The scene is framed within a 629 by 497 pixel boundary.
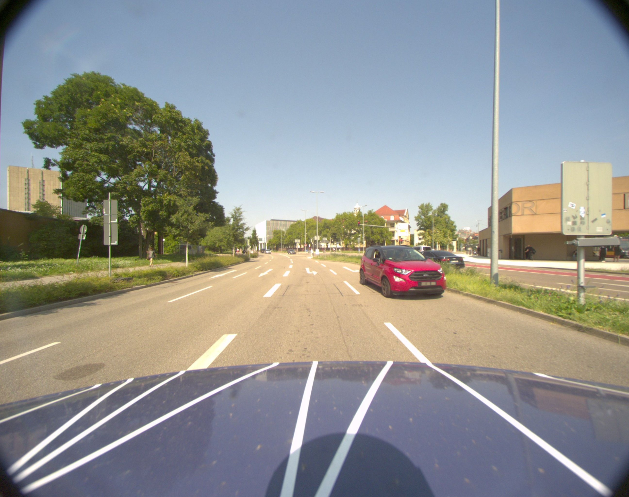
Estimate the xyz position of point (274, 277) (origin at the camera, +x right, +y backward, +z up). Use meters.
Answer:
(-2.55, -13.50, -1.61)

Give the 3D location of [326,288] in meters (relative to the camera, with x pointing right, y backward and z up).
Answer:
(0.46, -9.32, -1.57)

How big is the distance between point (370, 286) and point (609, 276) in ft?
44.4

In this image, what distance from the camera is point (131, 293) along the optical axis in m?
9.21

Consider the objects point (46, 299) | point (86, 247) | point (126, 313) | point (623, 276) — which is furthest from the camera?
point (86, 247)

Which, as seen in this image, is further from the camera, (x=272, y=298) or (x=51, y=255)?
(x=51, y=255)

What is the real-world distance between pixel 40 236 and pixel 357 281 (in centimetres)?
3199

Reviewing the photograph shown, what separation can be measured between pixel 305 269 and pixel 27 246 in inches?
1098

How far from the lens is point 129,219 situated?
21.2 metres

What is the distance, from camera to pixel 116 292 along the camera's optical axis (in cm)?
893

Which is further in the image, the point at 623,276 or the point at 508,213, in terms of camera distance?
the point at 508,213

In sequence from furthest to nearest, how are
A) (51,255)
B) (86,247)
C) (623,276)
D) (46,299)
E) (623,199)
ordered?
(86,247) > (51,255) > (623,199) > (623,276) > (46,299)

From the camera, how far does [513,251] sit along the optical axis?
24.6 m

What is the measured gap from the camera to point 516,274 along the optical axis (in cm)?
1313

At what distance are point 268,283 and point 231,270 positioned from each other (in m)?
8.07

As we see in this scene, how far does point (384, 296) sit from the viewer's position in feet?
22.4

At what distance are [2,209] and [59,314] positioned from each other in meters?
26.8

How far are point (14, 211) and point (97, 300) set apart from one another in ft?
86.8

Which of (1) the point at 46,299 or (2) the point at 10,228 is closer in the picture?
(1) the point at 46,299

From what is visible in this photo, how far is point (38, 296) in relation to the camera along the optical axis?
6.85 meters

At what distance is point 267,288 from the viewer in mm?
9633

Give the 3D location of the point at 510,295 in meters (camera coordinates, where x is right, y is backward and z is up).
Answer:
(5.01, -5.69, -1.16)

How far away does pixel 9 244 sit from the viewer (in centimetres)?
1859
